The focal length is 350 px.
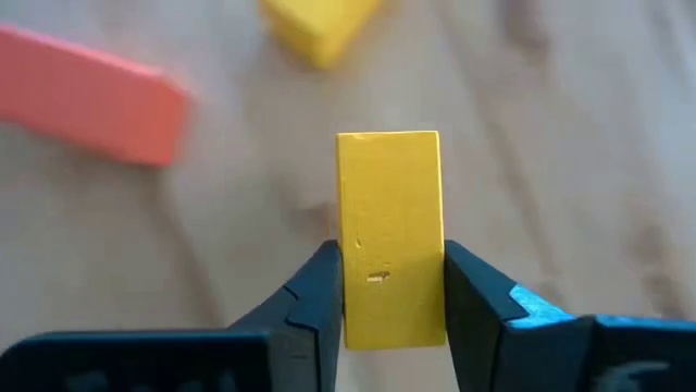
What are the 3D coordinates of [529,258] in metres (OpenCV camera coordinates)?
(0.070, 0.025, 0.141)

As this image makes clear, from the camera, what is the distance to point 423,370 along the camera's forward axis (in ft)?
0.457

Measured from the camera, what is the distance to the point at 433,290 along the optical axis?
93mm

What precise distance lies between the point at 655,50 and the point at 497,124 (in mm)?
73

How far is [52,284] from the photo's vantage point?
135 mm

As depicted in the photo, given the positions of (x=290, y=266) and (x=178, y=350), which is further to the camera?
(x=290, y=266)

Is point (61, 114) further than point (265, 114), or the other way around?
point (265, 114)

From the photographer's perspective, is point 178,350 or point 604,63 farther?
point 604,63

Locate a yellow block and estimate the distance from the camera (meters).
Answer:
(389, 235), 0.094 meters

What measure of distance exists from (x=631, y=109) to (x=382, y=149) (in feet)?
0.389

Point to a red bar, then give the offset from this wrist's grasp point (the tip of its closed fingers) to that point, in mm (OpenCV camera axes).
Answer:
(87, 97), offset (-92, -49, -3)

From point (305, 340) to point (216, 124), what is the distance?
103 mm

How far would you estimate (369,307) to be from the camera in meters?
0.093

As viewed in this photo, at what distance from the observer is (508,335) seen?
0.062m

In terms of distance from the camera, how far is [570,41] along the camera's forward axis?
142 millimetres

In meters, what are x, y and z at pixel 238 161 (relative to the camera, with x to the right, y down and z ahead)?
(-0.046, -0.014, 0.138)

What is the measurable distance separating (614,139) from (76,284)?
0.729 feet

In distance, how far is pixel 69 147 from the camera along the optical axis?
136 mm

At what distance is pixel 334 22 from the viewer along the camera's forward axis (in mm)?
113
